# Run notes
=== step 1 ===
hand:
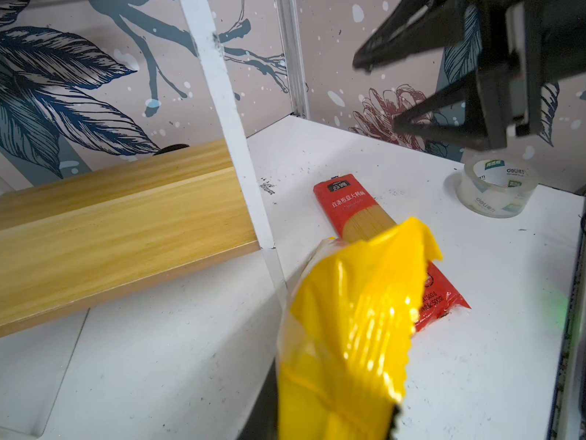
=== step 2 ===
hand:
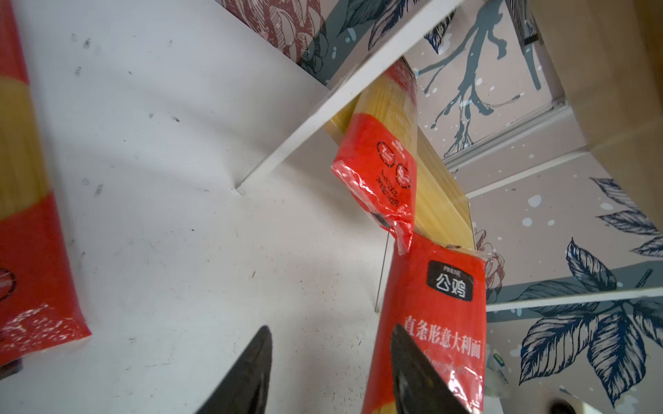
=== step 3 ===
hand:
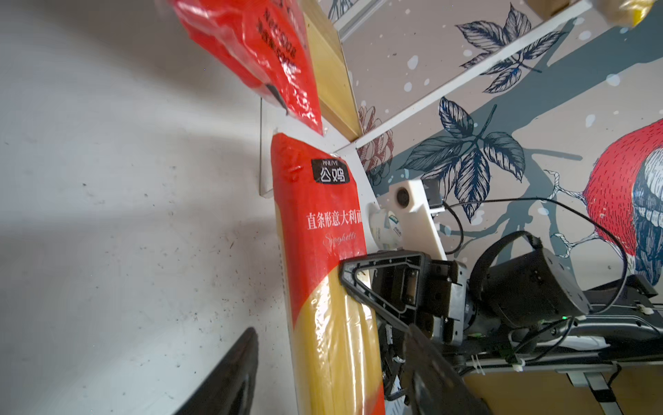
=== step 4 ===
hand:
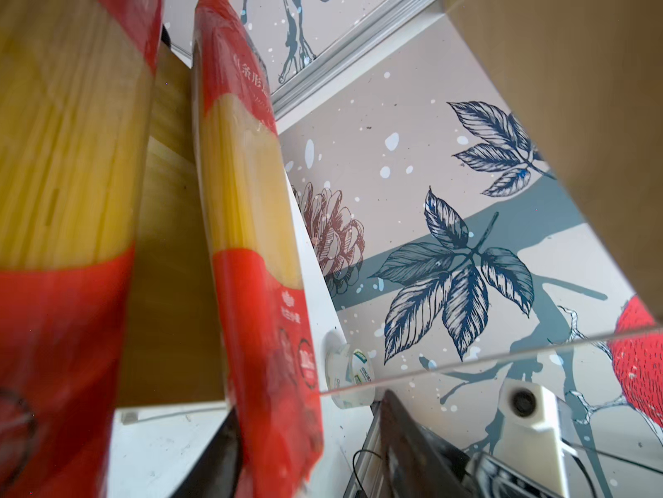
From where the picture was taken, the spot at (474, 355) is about twenty-three inches away.
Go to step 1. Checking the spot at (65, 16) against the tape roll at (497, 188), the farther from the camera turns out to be the spot at (65, 16).
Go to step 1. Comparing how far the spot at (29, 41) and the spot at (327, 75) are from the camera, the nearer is the spot at (29, 41).
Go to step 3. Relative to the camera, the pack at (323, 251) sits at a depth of seven inches.
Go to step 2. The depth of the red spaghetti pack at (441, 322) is seven inches.
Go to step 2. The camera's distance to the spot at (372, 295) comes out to sixteen inches.
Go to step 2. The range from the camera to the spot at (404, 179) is eight inches.
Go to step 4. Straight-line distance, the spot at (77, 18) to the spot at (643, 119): seven inches.
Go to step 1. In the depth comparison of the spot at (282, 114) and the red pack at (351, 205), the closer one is the red pack at (351, 205).
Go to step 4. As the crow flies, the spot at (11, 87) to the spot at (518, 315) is twenty-six inches.
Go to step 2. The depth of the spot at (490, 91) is twenty-six inches.
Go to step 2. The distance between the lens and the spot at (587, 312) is twenty-two inches.
